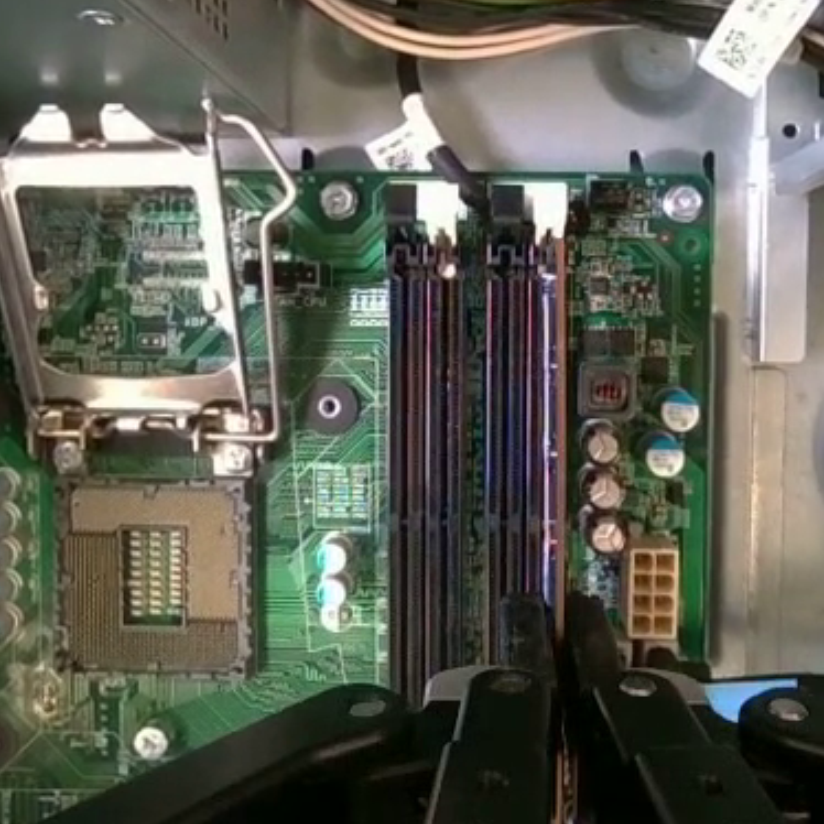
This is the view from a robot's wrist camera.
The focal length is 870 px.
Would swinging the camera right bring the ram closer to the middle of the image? yes
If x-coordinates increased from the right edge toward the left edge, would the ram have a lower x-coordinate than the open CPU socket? yes
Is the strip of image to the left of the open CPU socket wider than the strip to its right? no
